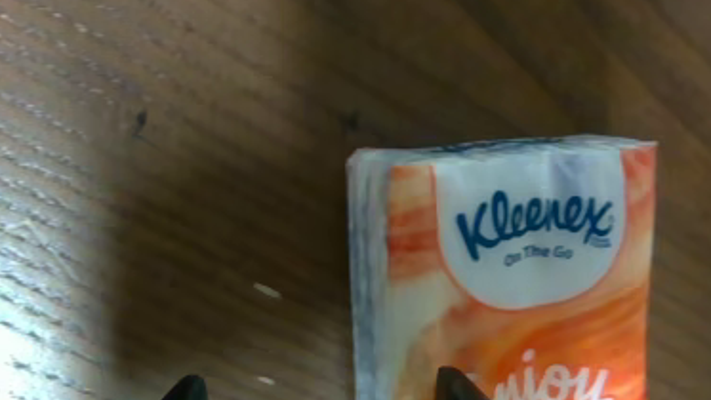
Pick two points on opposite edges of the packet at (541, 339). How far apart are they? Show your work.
Real span ≈ 5.1 cm
Edge pixels: (354, 347), (646, 336)
Apparent span = sqrt((646 - 354)^2 + (347 - 336)^2) = 292 px
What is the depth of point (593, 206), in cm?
10.1
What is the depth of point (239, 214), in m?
0.113
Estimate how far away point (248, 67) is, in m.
0.110
